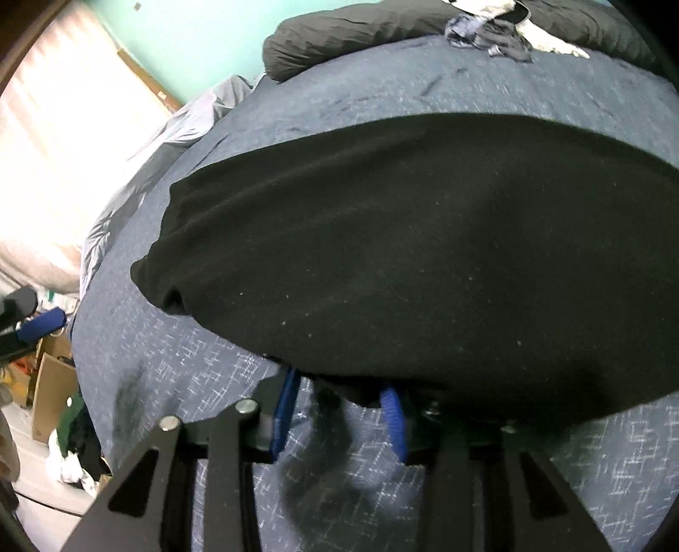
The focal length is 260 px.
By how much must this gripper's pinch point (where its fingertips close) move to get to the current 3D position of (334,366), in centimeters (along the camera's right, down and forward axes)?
(-0.3, -0.8, -3.3)

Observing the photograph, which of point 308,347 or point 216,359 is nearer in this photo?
point 308,347

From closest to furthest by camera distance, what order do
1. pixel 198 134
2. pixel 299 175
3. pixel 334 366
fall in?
pixel 334 366, pixel 299 175, pixel 198 134

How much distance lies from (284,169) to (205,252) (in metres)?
0.100

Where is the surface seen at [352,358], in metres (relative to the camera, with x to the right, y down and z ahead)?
(0.005, 0.025, 0.095)

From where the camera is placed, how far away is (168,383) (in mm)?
173

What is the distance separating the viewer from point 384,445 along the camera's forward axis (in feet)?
0.322

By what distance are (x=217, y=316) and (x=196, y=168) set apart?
520 mm

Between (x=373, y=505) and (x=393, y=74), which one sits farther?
(x=393, y=74)

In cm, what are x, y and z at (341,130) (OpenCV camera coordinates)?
(0.2, -14.1, 19.8)

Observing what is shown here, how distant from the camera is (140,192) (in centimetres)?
64.0

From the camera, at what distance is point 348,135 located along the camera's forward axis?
0.192 m

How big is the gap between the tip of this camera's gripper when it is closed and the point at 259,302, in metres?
0.059

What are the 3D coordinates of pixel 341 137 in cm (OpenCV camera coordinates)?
(0.2, -13.1, 19.5)

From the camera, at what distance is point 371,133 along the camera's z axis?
0.181m

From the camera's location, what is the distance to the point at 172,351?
0.193m

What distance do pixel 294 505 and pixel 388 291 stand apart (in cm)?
11.2

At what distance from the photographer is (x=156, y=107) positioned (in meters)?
1.101

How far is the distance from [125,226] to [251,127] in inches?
20.08

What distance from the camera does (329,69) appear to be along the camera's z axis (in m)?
0.550

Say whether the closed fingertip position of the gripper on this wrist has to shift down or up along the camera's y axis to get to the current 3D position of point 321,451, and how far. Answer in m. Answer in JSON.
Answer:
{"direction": "down", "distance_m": 0.039}

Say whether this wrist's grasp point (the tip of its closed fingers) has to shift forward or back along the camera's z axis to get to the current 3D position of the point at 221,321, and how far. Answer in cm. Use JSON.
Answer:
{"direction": "forward", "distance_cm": 3.3}

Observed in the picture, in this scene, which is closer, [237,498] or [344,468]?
[237,498]

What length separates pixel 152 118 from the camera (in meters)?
1.101

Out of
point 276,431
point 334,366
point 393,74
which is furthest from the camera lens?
point 393,74

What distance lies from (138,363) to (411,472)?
0.263m

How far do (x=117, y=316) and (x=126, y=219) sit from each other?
565 millimetres
